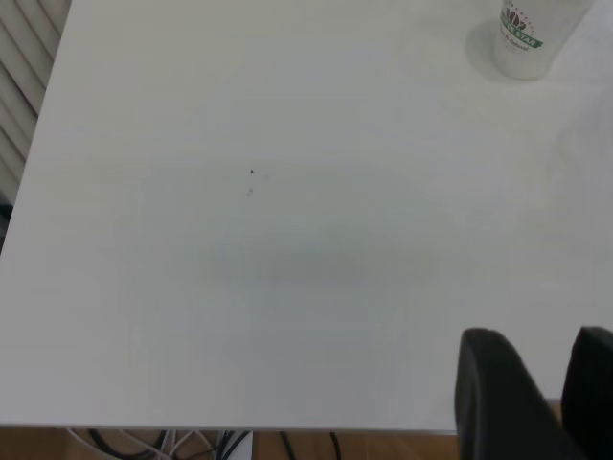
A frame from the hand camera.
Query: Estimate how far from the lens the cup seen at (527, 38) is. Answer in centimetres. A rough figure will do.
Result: 55 centimetres.
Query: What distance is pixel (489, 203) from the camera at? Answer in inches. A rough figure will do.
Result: 21 inches.
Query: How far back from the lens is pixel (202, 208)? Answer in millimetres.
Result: 543 millimetres.
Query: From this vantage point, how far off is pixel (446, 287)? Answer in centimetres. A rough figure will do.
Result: 50 centimetres.
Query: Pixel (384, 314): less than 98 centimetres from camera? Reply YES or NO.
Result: YES.
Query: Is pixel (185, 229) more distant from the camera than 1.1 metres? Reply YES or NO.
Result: NO.
